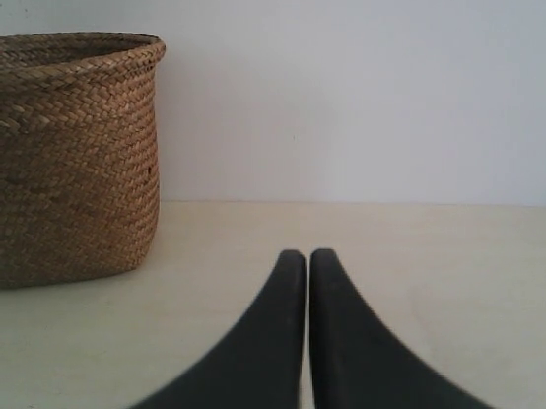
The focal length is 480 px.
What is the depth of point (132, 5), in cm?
60.4
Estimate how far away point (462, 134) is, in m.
0.665
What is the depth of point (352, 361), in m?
0.071
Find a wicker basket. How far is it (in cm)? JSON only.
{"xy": [80, 195], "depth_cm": 47.2}
